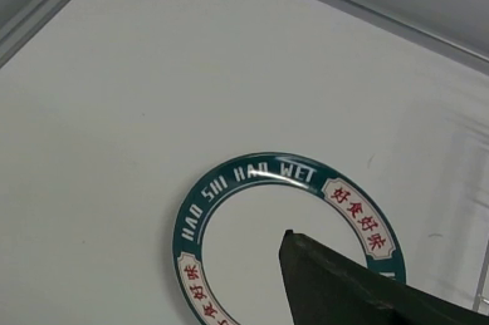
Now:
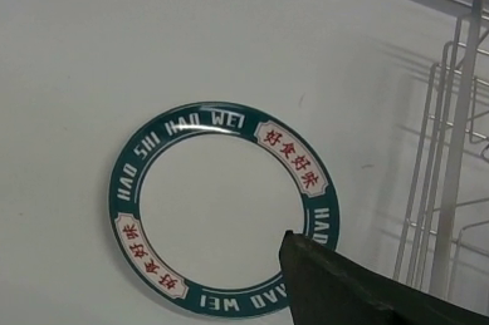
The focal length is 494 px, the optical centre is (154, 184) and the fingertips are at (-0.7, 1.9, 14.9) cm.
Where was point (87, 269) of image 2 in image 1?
[144, 304]
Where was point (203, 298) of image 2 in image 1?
out of view
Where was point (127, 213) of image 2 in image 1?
[190, 254]
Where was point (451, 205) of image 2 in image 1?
out of view
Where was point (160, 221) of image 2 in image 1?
[221, 265]
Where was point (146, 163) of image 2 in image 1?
[212, 206]
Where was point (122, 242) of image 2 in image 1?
[183, 282]
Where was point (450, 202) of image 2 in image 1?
out of view
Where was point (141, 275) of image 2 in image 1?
[199, 317]
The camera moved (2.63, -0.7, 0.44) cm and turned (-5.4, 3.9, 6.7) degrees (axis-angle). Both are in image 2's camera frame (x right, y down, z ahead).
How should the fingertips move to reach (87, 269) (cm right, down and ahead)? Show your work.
Match in image 1: (144, 304)
Lens distortion: small
With the camera's turn undone = (144, 304) rotated by (5.4, -3.9, -6.7) degrees = (122, 258)
Disparity in x = 122 - 87 = 35 px
Pixels from centre = 122 - 154 = -32 px
Depth = (focal length * move right - pixels from centre * move ahead) / disparity = (494 * 2.63 - (-32) * 0.44) / 35 = (1299.22 - (-14.08)) / 35 = 1313.3 / 35 = 37.5 cm
Right of the camera = (x - centre x) * depth / focal length = (87 - 154) * 37.5 / 494 = -5.1 cm
Down from the camera = (y - centre y) * depth / focal length = (269 - 184) * 37.5 / 494 = 6.5 cm
From the fingertips = (right, down, depth) - fingertips = (-5.1, 6.5, 37.5) - (-0.7, 1.9, 14.9) = (-4.4, 4.6, 22.6) cm
Between the fingers? no
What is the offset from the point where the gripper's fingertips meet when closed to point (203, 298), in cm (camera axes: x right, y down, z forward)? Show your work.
Match in image 1: out of view, so can't triangulate
Depth ~ 35.8 cm
Right of the camera = (x - centre x) * depth / focal length = (203 - 154) * 35.8 / 494 = 3.6 cm
Down from the camera = (y - centre y) * depth / focal length = (298 - 184) * 35.8 / 494 = 8.3 cm
From the fingertips = (right, down, depth) - fingertips = (3.6, 8.3, 35.8) - (-0.7, 1.9, 14.9) = (4.3, 6.4, 20.9) cm
Between the fingers? no
